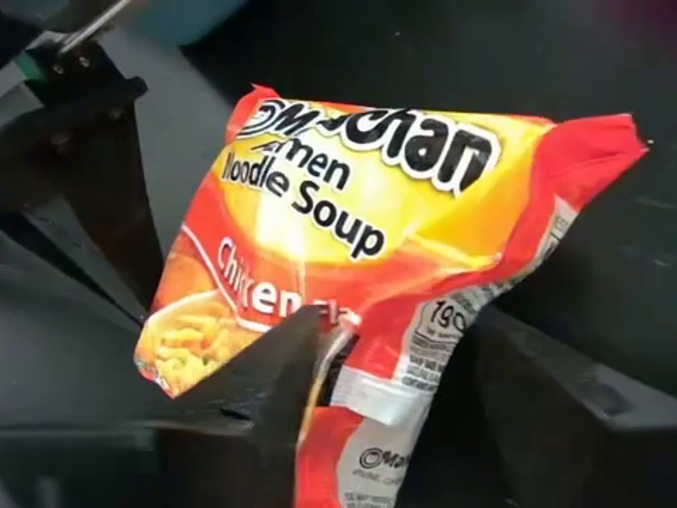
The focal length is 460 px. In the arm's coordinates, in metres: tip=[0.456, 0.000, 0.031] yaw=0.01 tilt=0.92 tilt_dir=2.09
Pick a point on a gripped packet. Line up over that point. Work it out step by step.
Gripped packet: at (380, 213)
Spot straight below the gripper: (408, 332)
Offset right in the image ≈ 0.004 m
Offset up in the image ≈ 0.021 m
Image right, in the arm's axes = (cos(yaw), sin(yaw)) = (cos(0.01), sin(0.01)) = (1.000, 0.010)
Image up, in the arm's axes = (-sin(yaw), cos(yaw)) = (-0.010, 1.000)
Move = offset right * image right + offset up * image up = 0.004 * (1.000, 0.010) + 0.021 * (-0.010, 1.000) = (0.004, 0.021) m
New position = tip + move = (0.456, 0.000) + (0.004, 0.021) = (0.460, 0.021) m
Distance to move = sqrt(0.004^2 + 0.021^2) = 0.021 m
Lined up already (within 0.02 m)? 0.021 >= 0.02, so no
